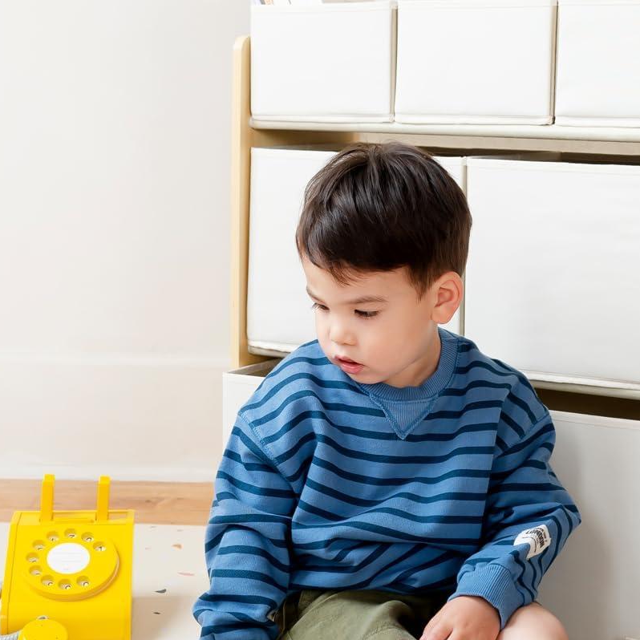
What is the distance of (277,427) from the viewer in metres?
1.30

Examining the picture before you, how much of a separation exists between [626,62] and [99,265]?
1073mm

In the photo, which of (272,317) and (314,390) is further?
(272,317)

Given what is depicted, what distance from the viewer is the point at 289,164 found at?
1.56 m

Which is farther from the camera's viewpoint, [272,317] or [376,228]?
[272,317]

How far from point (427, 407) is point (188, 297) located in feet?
3.04

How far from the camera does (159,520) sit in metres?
1.93

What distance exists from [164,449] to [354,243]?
1.05 meters

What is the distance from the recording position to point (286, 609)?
1.31m

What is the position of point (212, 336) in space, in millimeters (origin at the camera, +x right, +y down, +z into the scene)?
(-173, 27, 2162)

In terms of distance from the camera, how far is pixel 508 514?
1.31 m

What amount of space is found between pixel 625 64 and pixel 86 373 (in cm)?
115

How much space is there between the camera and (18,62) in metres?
2.13

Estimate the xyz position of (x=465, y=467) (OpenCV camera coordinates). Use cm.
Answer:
(14, 14, 128)

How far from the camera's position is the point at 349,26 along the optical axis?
1.51 metres

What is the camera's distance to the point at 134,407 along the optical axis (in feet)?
7.16

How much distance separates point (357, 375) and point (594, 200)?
1.04ft

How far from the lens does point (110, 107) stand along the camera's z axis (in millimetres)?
2125

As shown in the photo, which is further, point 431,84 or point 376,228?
point 431,84

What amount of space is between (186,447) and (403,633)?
1026mm

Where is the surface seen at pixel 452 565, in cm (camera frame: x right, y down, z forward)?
(13, 24, 130)
